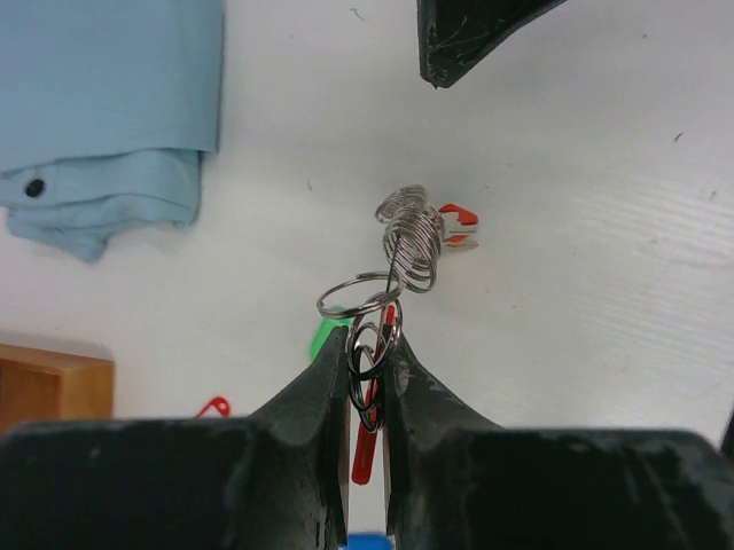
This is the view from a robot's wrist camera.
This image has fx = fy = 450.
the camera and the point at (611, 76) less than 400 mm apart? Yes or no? Yes.
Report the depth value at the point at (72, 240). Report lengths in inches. 16.5 in.
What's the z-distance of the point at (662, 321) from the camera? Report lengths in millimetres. 263 mm.
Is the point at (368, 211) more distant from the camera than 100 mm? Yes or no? Yes.
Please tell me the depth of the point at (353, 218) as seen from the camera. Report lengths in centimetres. 33.6 cm.
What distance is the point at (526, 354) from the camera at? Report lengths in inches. 11.4 in.
